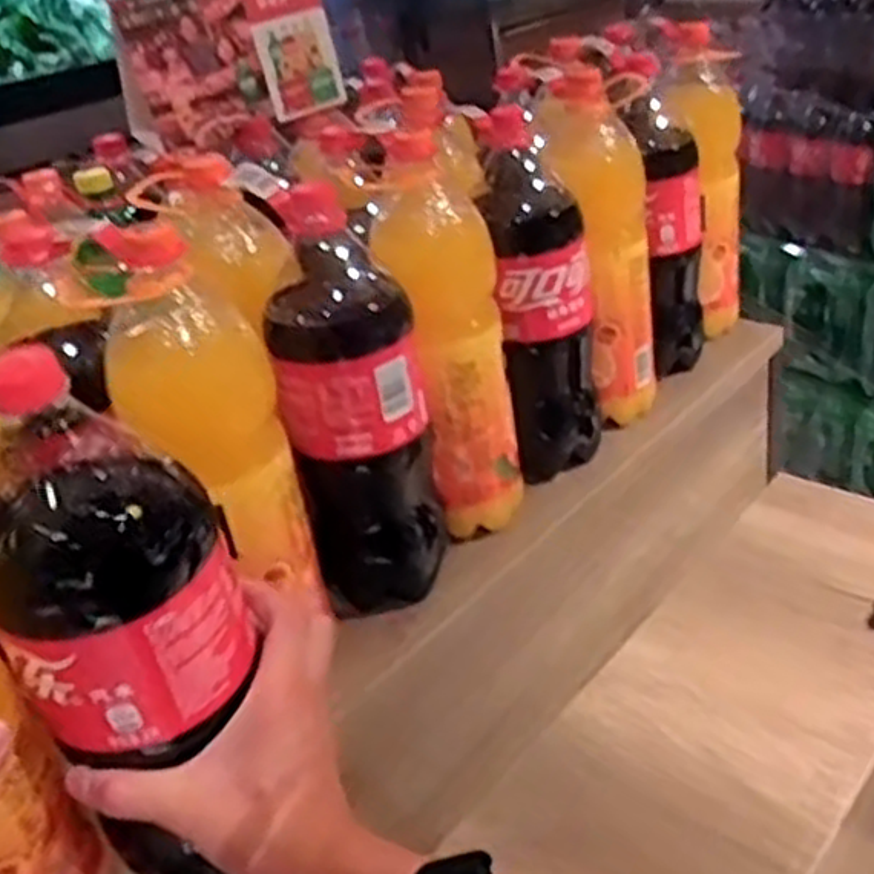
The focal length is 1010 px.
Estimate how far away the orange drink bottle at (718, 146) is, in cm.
109.7
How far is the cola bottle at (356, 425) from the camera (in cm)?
74.7
